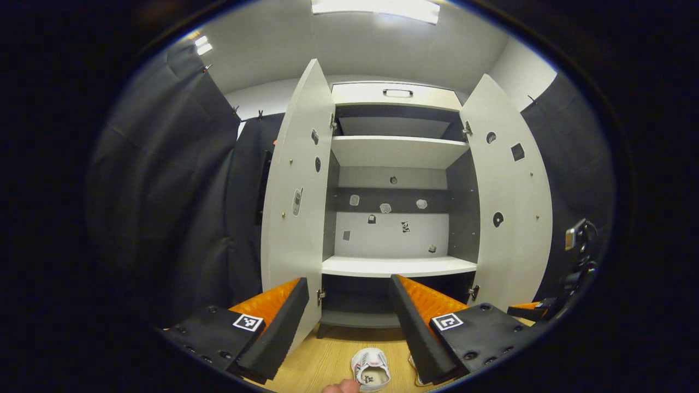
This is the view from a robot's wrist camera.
How far is the open cabinet seen at (x=394, y=218) from point (x=355, y=122)? Round it. 19 in
Based on this photo, what's the distance between point (x=276, y=131) and point (x=289, y=314)? Round it. 48 in
how far away is the open cabinet seen at (x=394, y=218) from the camera in this shot
Round it. 27 in
